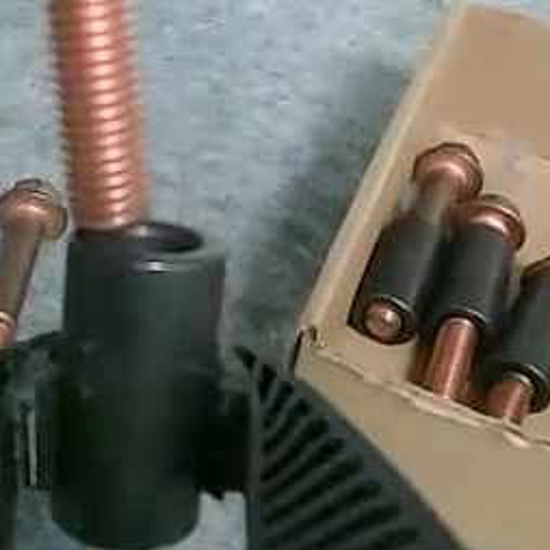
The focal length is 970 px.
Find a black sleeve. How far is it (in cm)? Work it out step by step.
Pixel: (139, 306)
Edge pixels: (101, 549), (159, 222)
Span in the image = √((159 - 101)² + (549 - 222)²) = 332 px
True span ≈ 3.9 cm
Depth = focal length · true span / span in the image = 970 · 3.9 / 332 = 11.4 cm
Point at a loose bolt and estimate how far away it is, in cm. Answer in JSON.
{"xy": [7, 271], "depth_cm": 25.1}
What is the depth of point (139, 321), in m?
0.11
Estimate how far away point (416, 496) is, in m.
0.10
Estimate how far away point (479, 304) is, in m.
0.24
